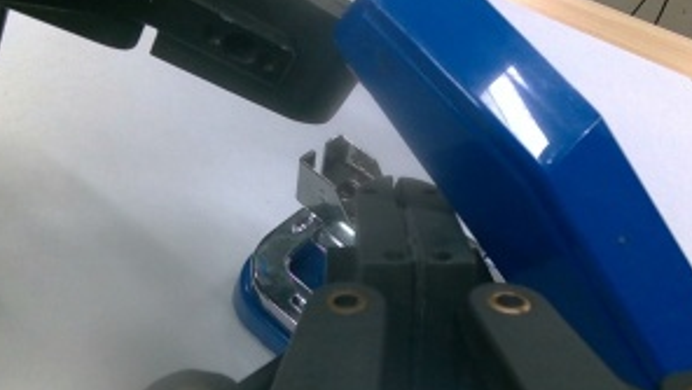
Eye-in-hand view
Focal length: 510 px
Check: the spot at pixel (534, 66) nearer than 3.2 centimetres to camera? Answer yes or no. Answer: no
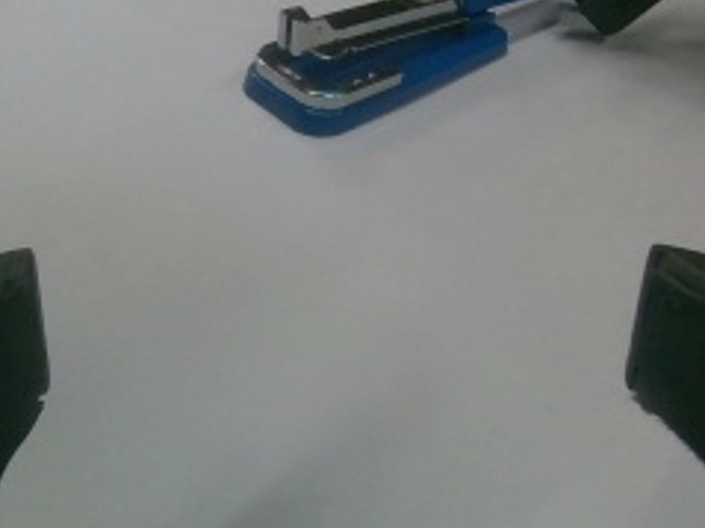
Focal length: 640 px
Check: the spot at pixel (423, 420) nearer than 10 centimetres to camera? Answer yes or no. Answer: no
